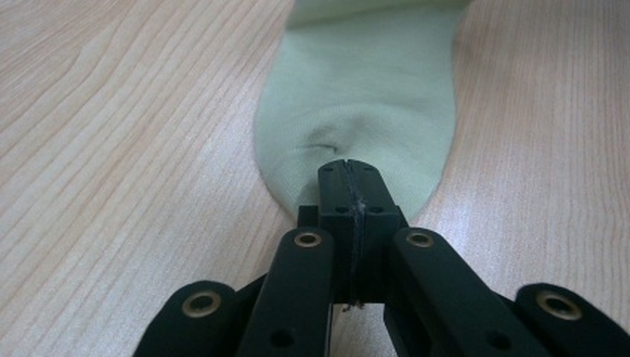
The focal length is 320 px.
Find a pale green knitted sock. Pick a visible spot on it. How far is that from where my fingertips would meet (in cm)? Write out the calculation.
Where the fingertips would meet: pixel (342, 200), depth ≈ 11.4 cm
Pale green knitted sock: pixel (357, 100), depth ≈ 11.9 cm
Ahead = object depth - fingertip depth = 11.9 - 11.4 = 0.5 cm
Right of the fingertips ≈ 0.6 cm
Down from the fingertips ≈ -3.6 cm
Distance = √(ahead² + right² + down²) = √(0.5² + 0.6² + (-3.6)²) = 3.7 cm
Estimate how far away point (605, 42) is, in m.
0.156
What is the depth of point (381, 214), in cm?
7.4
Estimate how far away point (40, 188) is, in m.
0.114
